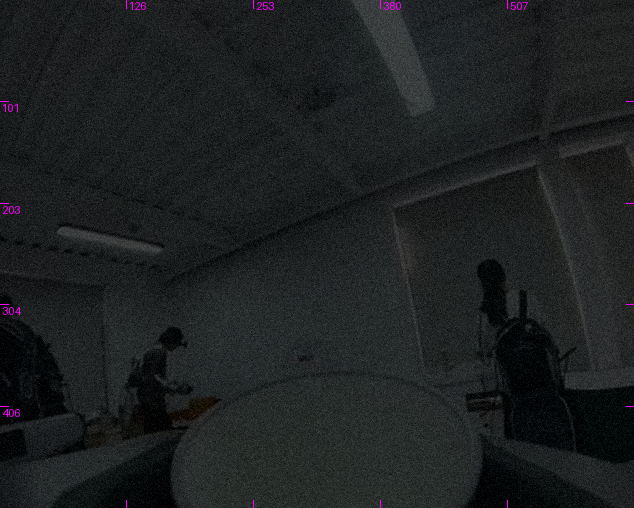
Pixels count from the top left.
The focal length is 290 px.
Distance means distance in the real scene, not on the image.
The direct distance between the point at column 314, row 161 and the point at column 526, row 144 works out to 2.72 m.
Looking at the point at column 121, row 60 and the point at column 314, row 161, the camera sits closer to the point at column 121, row 60.
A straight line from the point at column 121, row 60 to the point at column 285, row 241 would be 3.27 m long.
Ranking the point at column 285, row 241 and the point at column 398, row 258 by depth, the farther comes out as the point at column 285, row 241.
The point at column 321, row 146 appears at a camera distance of 3.04 m.
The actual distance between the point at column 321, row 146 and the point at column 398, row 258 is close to 1.72 m.
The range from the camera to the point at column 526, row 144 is 3.13 m.
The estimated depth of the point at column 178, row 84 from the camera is 2.16 m.
